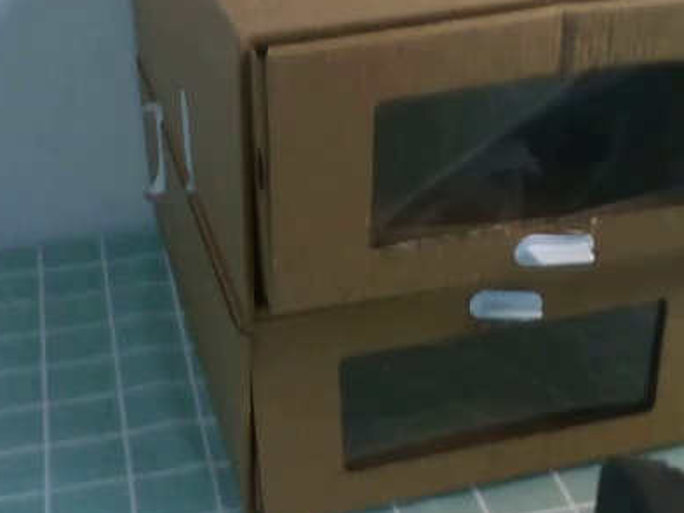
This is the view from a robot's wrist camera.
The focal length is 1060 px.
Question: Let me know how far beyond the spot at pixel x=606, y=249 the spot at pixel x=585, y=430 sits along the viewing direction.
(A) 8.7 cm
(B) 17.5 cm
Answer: A

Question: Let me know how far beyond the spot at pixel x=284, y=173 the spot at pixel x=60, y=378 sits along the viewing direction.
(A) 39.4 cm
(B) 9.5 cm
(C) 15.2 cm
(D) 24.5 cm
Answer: D

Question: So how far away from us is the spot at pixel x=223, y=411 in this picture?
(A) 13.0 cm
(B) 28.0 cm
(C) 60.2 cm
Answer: C

